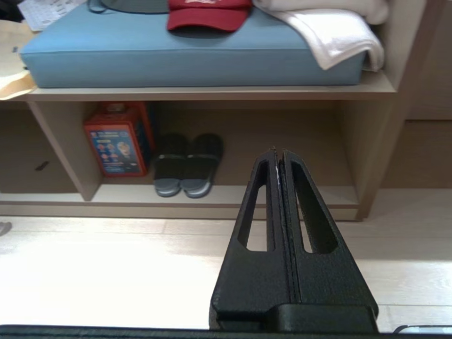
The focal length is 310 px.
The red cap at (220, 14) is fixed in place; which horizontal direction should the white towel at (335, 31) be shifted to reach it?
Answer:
left
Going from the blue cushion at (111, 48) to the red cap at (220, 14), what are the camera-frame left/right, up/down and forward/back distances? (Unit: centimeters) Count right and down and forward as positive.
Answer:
[21.9, -7.8, 1.9]
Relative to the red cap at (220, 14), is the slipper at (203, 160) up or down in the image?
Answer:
down
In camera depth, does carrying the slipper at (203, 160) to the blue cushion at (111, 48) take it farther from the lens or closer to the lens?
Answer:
closer
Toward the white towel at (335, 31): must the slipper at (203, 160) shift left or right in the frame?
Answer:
right
